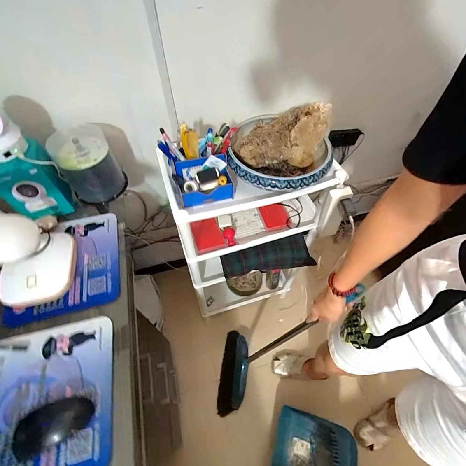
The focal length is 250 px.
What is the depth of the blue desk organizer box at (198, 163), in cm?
60.0
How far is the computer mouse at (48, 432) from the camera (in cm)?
39.1
